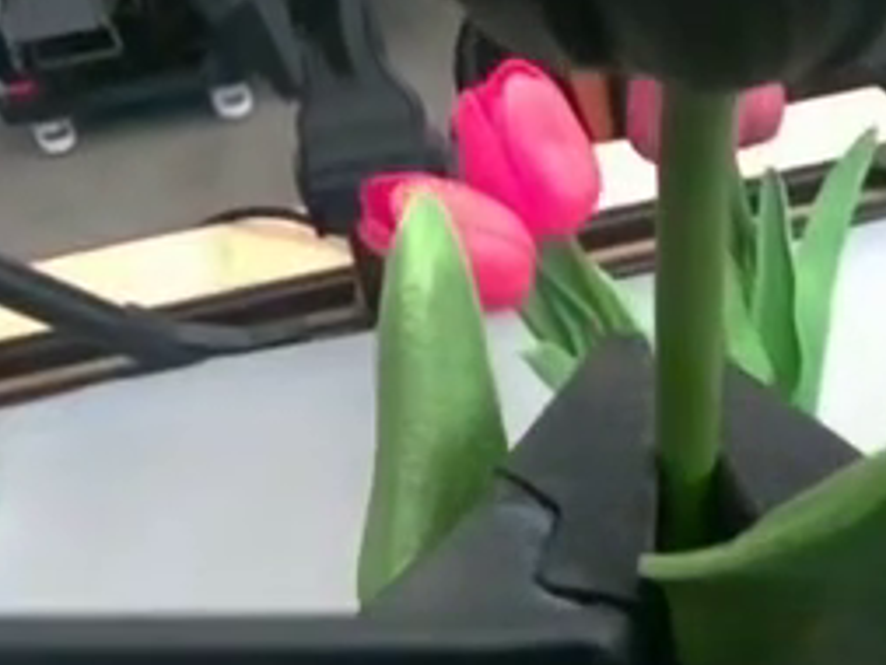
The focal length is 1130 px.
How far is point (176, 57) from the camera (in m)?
2.838
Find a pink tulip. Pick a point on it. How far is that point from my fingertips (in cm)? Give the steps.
Where the fingertips would meet: pixel (656, 376), depth ~ 10.9 cm
Pink tulip: pixel (523, 141), depth ~ 28.6 cm
Forward = object depth - fingertip depth = 28.6 - 10.9 = 17.7 cm
Right of the fingertips ~ -1.6 cm
Down from the fingertips ~ -2.9 cm
Straight-line distance = sqrt(forward**2 + right**2 + down**2) = sqrt(17.7**2 + (-1.6)**2 + (-2.9)**2) = 18.0 cm
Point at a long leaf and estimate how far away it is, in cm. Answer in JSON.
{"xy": [828, 229], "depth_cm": 35.8}
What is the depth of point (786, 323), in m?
0.342
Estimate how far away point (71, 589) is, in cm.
57.3
